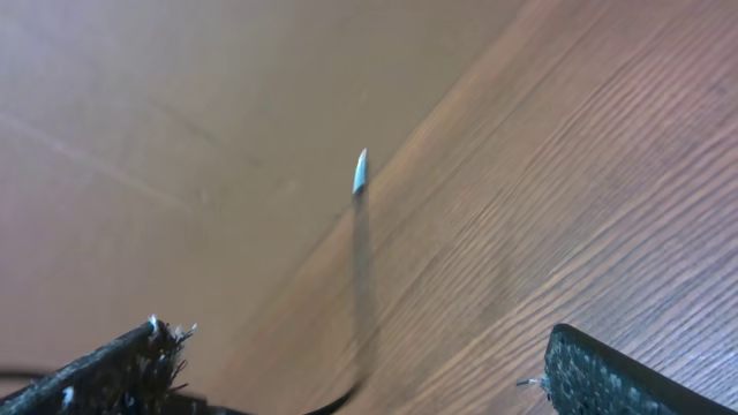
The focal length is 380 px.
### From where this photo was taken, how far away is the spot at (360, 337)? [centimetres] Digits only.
47.9

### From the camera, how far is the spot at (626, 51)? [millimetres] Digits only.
376

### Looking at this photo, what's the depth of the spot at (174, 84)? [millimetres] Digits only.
535

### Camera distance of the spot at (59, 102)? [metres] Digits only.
0.517

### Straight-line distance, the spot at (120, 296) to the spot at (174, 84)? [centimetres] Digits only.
41.8

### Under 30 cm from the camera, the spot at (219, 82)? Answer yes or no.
no

